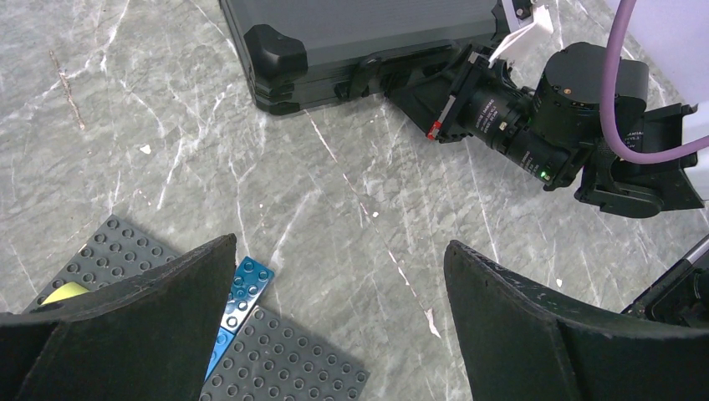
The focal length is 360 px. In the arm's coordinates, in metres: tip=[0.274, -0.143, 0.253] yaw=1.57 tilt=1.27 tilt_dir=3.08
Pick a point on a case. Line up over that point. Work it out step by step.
Case: pixel (328, 50)
Going straight down, the gripper lands at: (297, 303)
Gap right in the picture ≈ 0.006 m
Gap up in the picture ≈ 0.230 m
Picture right, in the arm's axes = (cos(yaw), sin(yaw)) = (cos(1.57), sin(1.57)) = (0.001, 1.000)
Picture up, in the arm's axes = (-sin(yaw), cos(yaw)) = (-1.000, 0.001)
Move = gap right × picture right + gap up × picture up = 0.006 × (0.001, 1.000) + 0.230 × (-1.000, 0.001) = (-0.230, 0.006) m
Goal = tip + move = (0.274, -0.143) + (-0.230, 0.006) = (0.044, -0.137) m
Length of the move = √((-0.230)² + 0.006²) = 0.230 m
Lined up before moving (within 0.02 m)? 0.230 ≥ 0.02, so no
